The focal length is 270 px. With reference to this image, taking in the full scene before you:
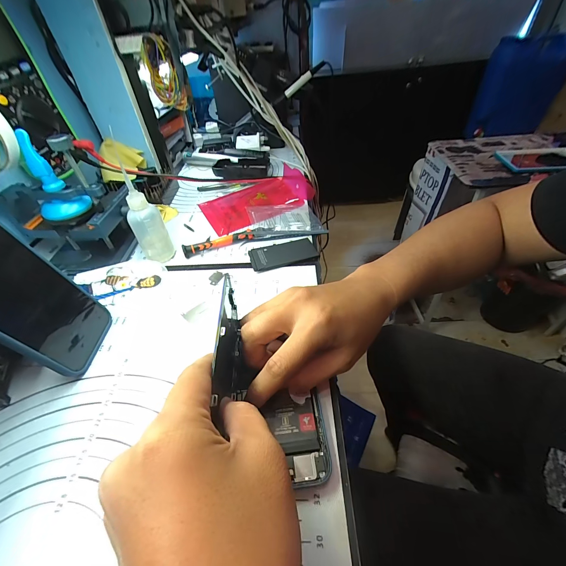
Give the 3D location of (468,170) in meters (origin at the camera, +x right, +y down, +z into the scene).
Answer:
(0.443, -0.268, 0.646)

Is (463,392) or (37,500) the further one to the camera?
(463,392)

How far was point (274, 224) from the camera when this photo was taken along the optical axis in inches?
15.55

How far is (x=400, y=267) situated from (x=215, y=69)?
0.613 metres

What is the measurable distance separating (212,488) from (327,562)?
11.7cm

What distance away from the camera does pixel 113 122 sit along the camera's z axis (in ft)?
1.478

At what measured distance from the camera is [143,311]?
0.302 metres

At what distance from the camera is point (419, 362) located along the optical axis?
515 millimetres

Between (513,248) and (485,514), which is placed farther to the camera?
(485,514)

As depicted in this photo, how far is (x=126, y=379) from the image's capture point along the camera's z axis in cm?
24.6

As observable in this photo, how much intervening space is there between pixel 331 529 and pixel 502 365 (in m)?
0.459

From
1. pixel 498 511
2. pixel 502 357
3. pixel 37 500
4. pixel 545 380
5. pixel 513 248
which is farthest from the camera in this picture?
pixel 502 357

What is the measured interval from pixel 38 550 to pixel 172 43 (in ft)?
1.569

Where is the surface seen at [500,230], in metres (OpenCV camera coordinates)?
(0.245, -0.059, 0.304)

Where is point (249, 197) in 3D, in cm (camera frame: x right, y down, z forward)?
(-5.6, -14.2, 45.2)

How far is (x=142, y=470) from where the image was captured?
0.101m

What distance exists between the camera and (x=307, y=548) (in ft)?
0.534

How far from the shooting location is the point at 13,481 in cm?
19.4

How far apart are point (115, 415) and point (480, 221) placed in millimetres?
409

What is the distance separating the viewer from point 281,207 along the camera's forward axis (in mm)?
429

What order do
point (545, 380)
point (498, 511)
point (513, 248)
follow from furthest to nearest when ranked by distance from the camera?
point (545, 380) > point (498, 511) > point (513, 248)

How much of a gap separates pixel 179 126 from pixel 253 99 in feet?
0.722

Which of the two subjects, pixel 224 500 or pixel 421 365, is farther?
pixel 421 365
